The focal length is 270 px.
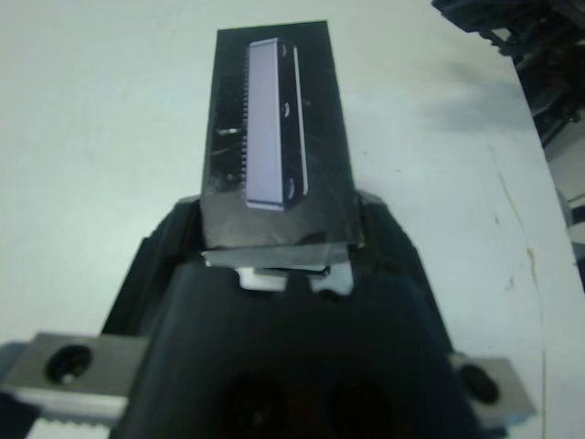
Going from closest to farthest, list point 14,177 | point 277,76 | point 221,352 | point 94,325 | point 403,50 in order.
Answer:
point 221,352, point 277,76, point 94,325, point 14,177, point 403,50

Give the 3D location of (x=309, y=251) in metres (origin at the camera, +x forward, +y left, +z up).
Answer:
(0.092, -0.010, -0.010)

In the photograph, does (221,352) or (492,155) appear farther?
(492,155)

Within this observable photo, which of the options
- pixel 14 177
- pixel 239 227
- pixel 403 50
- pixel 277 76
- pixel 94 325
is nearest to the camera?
pixel 239 227

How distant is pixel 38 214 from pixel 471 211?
343mm

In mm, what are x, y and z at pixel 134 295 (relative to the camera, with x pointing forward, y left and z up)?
(66, 35, -18)

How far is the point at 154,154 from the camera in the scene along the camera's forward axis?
0.748ft

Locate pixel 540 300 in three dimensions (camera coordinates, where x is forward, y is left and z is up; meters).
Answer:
(0.197, -0.196, -0.060)

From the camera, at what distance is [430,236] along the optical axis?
0.21 m

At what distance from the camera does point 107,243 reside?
0.20 m

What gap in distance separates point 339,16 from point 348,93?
0.13 meters

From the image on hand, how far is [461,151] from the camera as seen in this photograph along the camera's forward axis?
25.3 cm

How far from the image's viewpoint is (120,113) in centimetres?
24.2

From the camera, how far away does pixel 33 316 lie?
17.2 centimetres

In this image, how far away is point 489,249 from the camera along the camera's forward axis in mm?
213

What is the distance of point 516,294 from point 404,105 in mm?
194

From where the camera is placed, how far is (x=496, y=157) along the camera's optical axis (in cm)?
25.2

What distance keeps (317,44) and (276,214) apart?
8.4 cm

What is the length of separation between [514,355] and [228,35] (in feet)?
0.87

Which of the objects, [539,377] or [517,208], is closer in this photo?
[539,377]

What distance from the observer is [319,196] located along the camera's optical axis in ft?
0.31

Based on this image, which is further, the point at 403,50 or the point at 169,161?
the point at 403,50

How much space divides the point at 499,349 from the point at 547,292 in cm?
6.6
